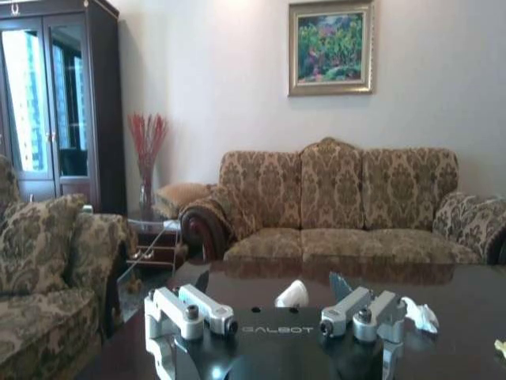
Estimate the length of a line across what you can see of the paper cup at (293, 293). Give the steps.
Actual size: about 8.8 cm
Edges: (281, 293), (307, 293)
Apparent size = 307 - 281 = 26 px
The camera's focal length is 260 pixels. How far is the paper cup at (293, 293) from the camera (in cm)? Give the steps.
Distance from the camera = focal length * actual size / apparent size = 260 * 8.8 / 26 = 88.0 cm
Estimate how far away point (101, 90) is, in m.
2.502
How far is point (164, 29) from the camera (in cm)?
268.9
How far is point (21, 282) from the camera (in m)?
1.162
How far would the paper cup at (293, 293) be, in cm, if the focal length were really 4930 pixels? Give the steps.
Distance from the camera = focal length * actual size / apparent size = 4930 * 8.8 / 26 = 1668.6 cm
